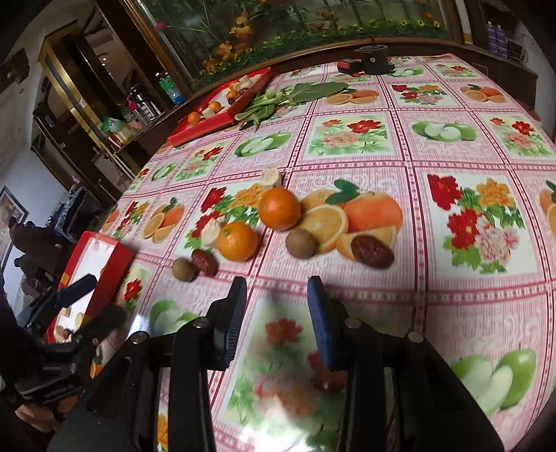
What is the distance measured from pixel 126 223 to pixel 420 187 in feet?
1.40

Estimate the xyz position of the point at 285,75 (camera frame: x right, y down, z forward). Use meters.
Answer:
(0.026, -0.402, 0.455)

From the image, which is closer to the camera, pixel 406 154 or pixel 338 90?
pixel 406 154

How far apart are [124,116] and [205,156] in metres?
1.96

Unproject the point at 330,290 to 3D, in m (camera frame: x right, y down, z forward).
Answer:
(0.035, 0.039, 0.128)

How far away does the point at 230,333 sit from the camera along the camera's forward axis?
0.08 meters

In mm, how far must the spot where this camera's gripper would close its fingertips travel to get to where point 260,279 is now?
27

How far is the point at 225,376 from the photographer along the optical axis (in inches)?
4.57

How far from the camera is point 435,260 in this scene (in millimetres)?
107

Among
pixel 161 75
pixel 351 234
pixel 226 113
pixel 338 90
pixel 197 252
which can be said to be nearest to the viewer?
pixel 351 234

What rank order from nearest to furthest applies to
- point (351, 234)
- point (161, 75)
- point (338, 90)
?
point (351, 234) → point (338, 90) → point (161, 75)

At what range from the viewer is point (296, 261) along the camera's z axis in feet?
0.49

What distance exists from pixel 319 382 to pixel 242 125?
362mm

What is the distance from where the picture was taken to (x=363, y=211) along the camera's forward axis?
152 mm

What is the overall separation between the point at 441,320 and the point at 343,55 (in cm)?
118.2

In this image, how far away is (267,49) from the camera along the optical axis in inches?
35.28

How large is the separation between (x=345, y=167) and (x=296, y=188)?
5.0cm

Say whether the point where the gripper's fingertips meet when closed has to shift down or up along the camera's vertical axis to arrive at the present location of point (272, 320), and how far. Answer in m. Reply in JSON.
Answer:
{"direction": "down", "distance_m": 0.023}

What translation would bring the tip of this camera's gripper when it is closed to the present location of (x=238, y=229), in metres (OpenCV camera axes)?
(-0.028, -0.036, 0.027)

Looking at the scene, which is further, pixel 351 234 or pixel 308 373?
pixel 351 234

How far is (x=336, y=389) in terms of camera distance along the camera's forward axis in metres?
0.09

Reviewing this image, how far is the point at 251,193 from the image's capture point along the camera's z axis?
0.22 meters

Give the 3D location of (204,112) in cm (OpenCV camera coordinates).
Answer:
(-16.2, -26.8, 42.1)

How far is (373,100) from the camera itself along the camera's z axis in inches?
9.58

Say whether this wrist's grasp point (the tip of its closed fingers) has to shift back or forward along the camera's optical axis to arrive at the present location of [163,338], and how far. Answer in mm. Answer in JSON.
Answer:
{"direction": "back", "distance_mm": 59}

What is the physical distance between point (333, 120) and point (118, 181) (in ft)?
14.51

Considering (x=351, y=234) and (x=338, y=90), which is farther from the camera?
(x=338, y=90)
